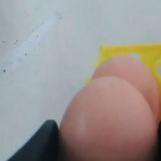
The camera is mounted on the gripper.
<question>How far is the surface at <68, 8> from me, looking through this camera? Report lengths in cm. Reply in plain English.</question>
<answer>Roughly 26.7 centimeters from the viewpoint.</answer>
<question>Which of the two, the surface at <21, 66> or the surface at <37, 160>, is further from the camera? Reply in plain English.</question>
<answer>My answer is the surface at <21, 66>.</answer>
<question>which of the surface at <60, 43> and the surface at <105, 68> does the camera see from farther away
Reply in plain English.</question>
<answer>The surface at <60, 43> lies farther out.</answer>
<question>distance camera the surface at <19, 24>
Report lengths in cm. Reply in plain English.</question>
<answer>Estimated at 27.8 centimeters.</answer>
<question>What depth does the camera see the surface at <28, 80> at? Report lengths in cm. Reply in plain English.</question>
<answer>Looks like 24.5 centimeters.</answer>
